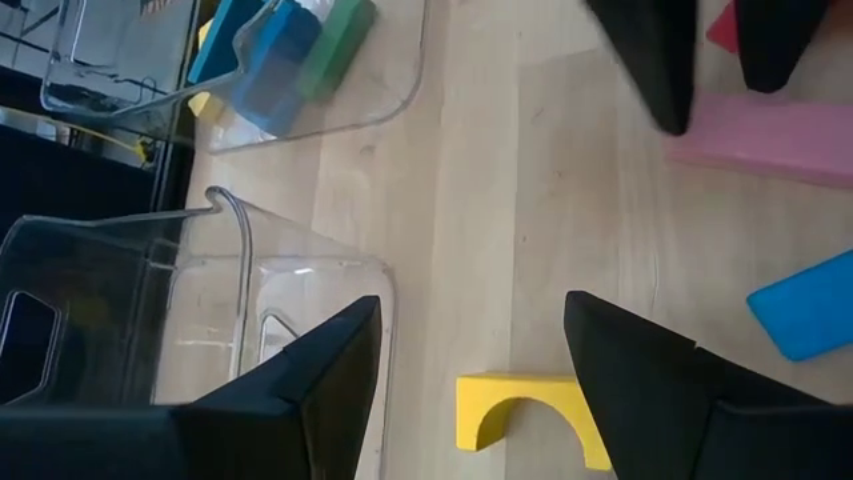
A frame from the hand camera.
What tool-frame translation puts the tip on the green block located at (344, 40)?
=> Left: 7cm / up: 9cm / forward: 22cm
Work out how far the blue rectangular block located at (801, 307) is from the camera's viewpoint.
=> 14cm
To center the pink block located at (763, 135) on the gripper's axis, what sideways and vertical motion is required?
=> Right: 12cm / up: 4cm
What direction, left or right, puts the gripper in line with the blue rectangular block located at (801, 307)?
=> Right
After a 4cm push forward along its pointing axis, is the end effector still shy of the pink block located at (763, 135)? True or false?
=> True
